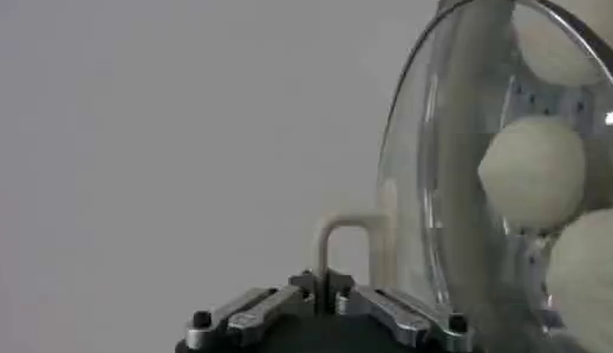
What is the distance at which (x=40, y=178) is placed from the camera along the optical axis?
0.472 m

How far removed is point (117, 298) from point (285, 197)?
235 mm

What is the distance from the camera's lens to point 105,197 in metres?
0.471

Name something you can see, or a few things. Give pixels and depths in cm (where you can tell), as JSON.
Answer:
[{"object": "baozi", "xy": [533, 164], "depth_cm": 24.0}, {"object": "cover", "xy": [455, 211]}]

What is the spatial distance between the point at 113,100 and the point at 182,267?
0.223m

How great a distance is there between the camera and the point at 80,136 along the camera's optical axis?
18.79 inches

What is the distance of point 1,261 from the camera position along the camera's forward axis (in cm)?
46.3

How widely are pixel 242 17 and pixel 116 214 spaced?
0.956 ft

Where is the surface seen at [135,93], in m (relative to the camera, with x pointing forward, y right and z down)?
(0.481, -0.213, -0.103)

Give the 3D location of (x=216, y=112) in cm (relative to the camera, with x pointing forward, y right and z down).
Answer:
(48.2, -11.1, -7.9)

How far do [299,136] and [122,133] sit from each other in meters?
0.219

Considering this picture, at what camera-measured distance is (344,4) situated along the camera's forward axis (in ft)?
1.645

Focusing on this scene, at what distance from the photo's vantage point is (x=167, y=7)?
491 mm

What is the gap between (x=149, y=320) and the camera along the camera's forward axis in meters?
0.459

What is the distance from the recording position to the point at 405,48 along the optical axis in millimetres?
501
